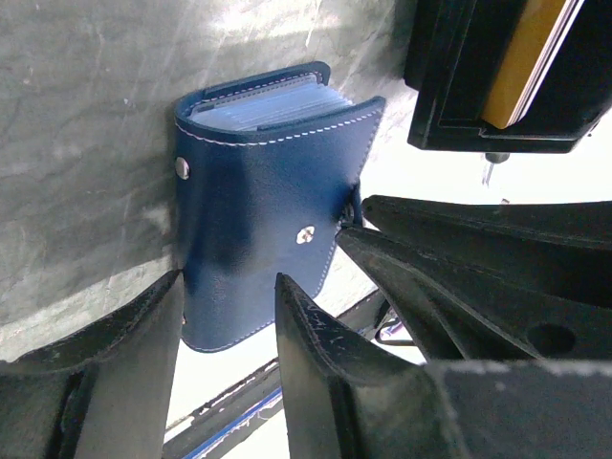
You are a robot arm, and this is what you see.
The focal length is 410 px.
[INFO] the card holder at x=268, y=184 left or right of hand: Right.
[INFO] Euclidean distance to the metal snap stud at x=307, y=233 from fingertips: 1.4 in.
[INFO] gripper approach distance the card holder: 0.5 in.
